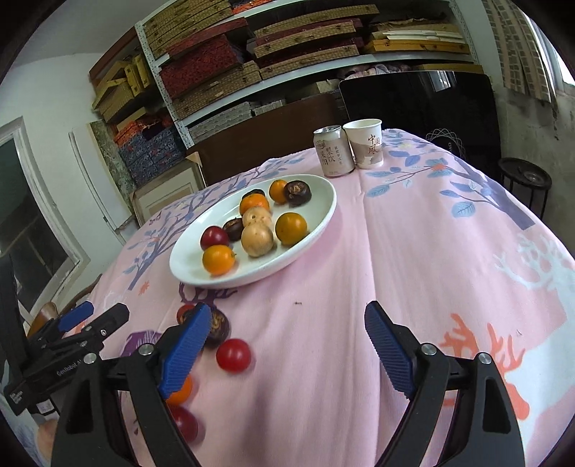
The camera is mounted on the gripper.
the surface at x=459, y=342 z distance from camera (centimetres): 11.0
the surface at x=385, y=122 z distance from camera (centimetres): 89.7
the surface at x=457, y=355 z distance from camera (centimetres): 10.5
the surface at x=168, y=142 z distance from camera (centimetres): 119.9
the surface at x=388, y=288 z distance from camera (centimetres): 17.6
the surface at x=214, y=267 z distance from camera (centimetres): 25.0
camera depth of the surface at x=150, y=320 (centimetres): 25.4
